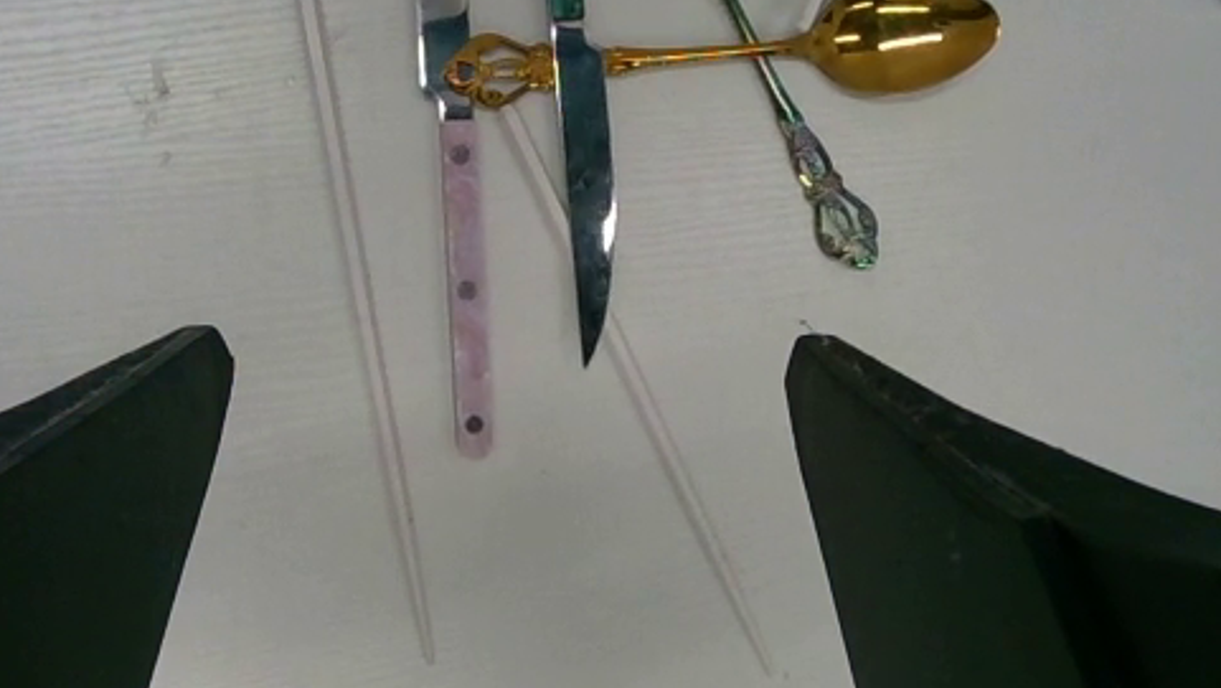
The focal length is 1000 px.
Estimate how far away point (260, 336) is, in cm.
32.6
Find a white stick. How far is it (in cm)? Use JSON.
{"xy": [310, 8], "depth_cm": 32.7}
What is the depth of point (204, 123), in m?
0.322
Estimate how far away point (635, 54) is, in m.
0.354
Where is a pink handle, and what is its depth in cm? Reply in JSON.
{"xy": [463, 184], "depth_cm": 33.9}
